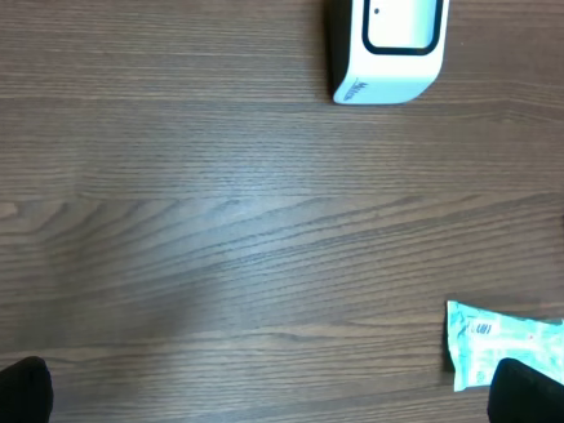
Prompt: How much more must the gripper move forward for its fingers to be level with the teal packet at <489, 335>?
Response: 253 mm

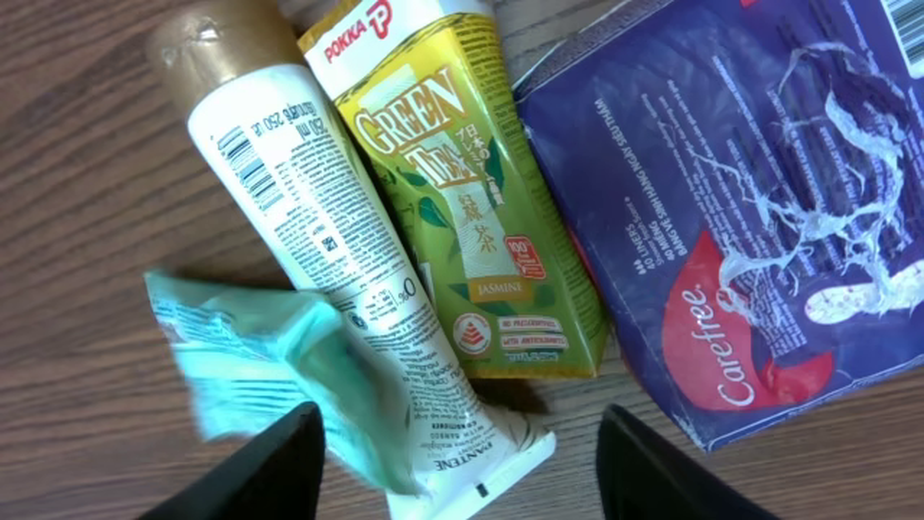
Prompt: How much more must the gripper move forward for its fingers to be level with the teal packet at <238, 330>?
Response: 64 mm

